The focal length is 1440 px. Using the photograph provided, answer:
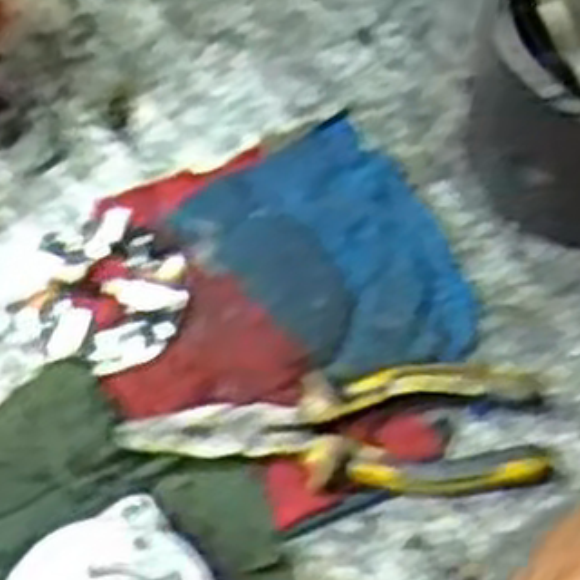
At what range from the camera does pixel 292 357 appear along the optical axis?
24.21 inches

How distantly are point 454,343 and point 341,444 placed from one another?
0.074m

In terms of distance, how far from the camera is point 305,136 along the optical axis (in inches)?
26.51

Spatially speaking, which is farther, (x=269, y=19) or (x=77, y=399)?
(x=269, y=19)

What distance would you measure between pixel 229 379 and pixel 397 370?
7.2cm

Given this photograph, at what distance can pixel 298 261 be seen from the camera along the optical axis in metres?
0.638

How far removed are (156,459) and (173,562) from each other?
0.058 m

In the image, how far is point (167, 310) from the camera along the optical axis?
0.634 m

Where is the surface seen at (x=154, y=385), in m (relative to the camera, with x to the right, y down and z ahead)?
(-0.058, 0.041, 0.627)

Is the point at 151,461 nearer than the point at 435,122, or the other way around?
the point at 151,461

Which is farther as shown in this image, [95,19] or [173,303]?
[95,19]

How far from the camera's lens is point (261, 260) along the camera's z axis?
0.638 m

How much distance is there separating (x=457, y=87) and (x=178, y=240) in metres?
0.153

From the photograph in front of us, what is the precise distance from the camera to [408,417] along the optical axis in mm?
616

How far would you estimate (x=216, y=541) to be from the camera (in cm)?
59.3

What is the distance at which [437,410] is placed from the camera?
2.023 ft

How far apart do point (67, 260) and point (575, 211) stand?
0.226 m

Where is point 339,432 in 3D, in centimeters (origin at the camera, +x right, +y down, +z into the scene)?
(2.1, 6.0, 60.9)

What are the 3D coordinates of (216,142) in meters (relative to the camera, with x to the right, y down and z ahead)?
(-0.034, -0.069, 0.678)

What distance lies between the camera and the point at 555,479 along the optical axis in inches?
24.05

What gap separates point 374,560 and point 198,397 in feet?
0.335
